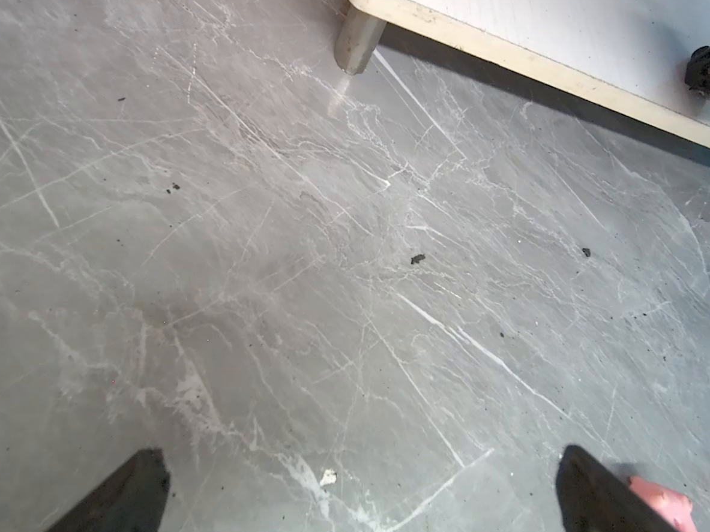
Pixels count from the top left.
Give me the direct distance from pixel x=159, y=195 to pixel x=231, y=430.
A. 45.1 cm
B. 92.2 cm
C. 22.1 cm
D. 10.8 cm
D
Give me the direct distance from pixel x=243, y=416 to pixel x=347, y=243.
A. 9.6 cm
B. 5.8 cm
A
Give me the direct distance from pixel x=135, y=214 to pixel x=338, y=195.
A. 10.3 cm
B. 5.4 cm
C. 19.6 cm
A
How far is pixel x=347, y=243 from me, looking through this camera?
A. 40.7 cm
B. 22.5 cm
B
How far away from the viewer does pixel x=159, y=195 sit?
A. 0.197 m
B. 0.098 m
A
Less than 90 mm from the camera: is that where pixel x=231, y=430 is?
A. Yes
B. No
B
